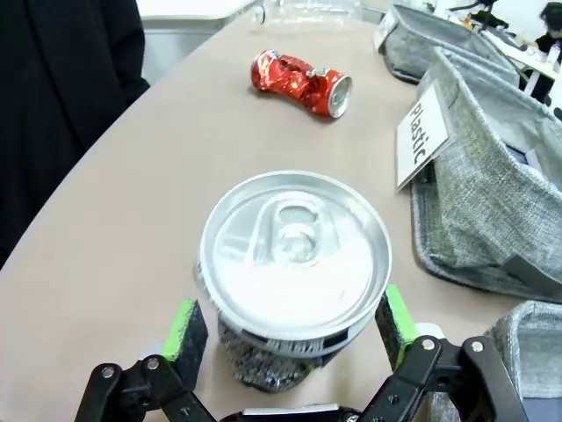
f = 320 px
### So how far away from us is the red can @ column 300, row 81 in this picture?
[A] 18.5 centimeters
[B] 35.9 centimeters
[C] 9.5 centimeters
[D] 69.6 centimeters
B

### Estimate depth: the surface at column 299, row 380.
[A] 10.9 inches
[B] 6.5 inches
B

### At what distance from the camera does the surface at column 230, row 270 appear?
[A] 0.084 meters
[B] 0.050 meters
A

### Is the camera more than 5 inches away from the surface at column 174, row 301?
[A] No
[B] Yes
B

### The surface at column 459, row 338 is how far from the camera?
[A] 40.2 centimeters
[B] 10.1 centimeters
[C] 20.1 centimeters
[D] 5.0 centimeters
C

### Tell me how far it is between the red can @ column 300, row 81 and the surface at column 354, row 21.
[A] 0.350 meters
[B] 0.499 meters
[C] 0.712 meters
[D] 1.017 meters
B

